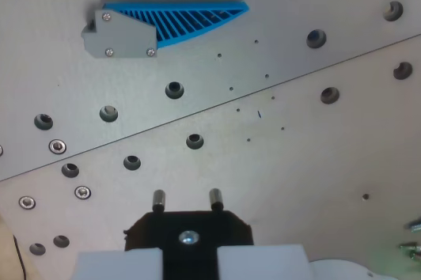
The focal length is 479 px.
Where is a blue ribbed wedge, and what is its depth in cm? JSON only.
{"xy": [188, 19], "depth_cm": 41.4}
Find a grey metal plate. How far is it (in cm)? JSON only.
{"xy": [296, 172], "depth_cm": 51.9}
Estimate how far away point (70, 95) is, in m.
0.472
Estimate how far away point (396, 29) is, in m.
0.451
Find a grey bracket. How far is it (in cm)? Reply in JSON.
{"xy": [119, 35], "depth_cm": 40.4}
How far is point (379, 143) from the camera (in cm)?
50.6
